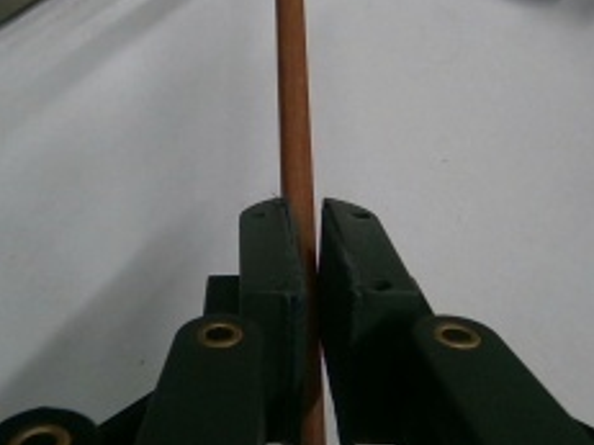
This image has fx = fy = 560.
| the spot at (492, 237) camera distance | 18.1 cm |
| the spot at (515, 268) depth value | 17.8 cm |
| the spot at (525, 150) or the spot at (227, 250) nearer camera | the spot at (227, 250) |
| camera range to the spot at (91, 204) | 14.6 cm |
| straight-line distance the spot at (469, 199) to the spot at (525, 150) | 3.5 cm |
| lens-to-spot at (78, 68) distance | 16.3 cm |
